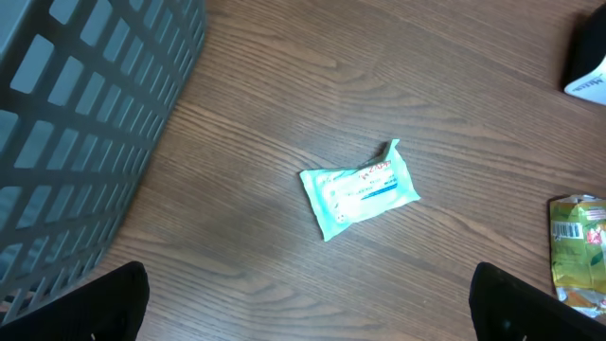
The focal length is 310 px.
distance from the teal packet at (360, 188) to the surface at (265, 43): 8.3 inches
distance from the surface at (222, 89) to the surface at (210, 86): 0.6 inches
measured depth of the teal packet at (360, 188): 13.8 inches
the surface at (230, 311) / the surface at (402, 212) distance: 9.4 inches
distance from the surface at (355, 87) to the surface at (493, 40): 8.0 inches
